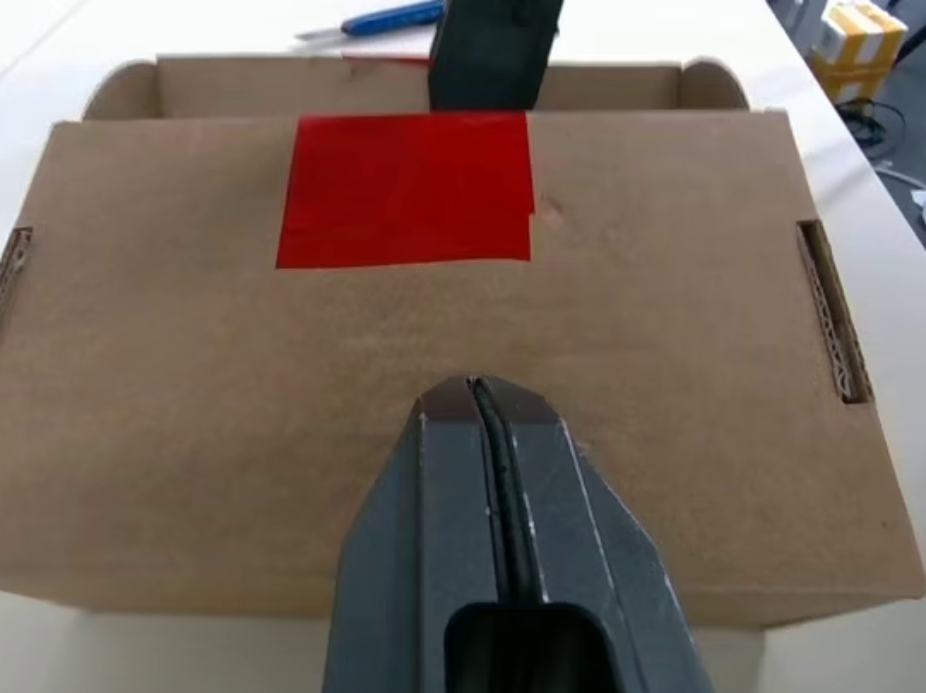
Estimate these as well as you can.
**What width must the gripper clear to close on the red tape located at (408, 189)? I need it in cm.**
4.7 cm.

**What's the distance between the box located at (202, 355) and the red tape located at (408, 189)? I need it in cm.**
4.9 cm.

